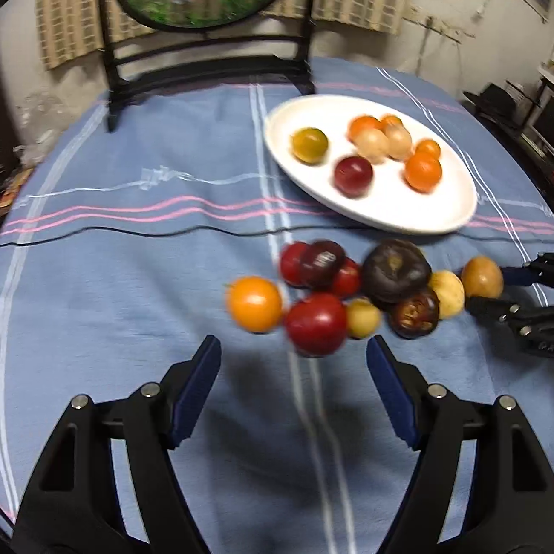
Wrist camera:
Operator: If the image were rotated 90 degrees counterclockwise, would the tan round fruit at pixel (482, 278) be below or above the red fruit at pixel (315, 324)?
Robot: Above
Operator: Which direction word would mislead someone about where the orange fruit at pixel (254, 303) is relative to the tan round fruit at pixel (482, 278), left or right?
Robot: Right
